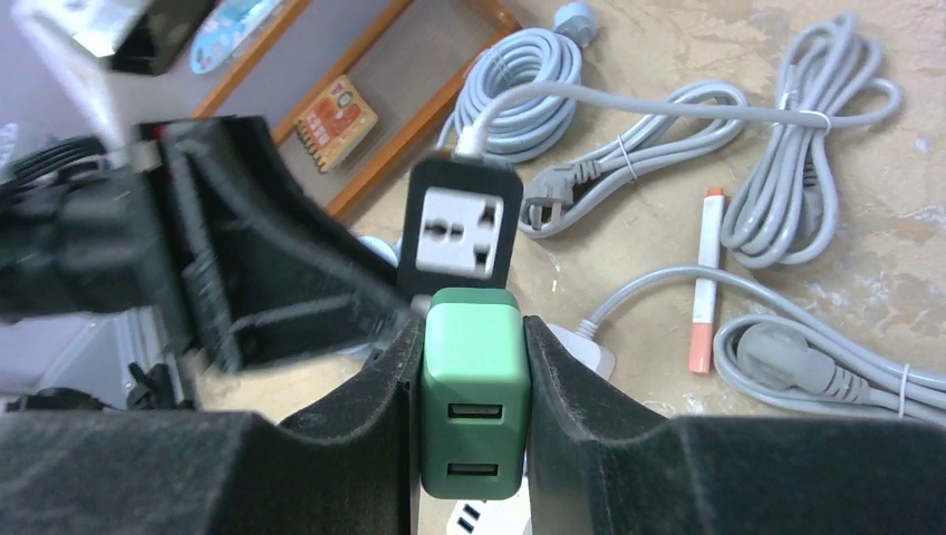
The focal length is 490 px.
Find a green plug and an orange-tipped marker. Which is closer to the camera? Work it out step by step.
Green plug: at (474, 379), depth: about 10.5 cm
Orange-tipped marker: at (714, 203), depth: about 32.2 cm
Comparison: 10.5 < 32.2
Closer: green plug
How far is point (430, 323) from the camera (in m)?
0.12
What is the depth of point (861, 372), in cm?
24.1
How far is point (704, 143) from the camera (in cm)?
32.5
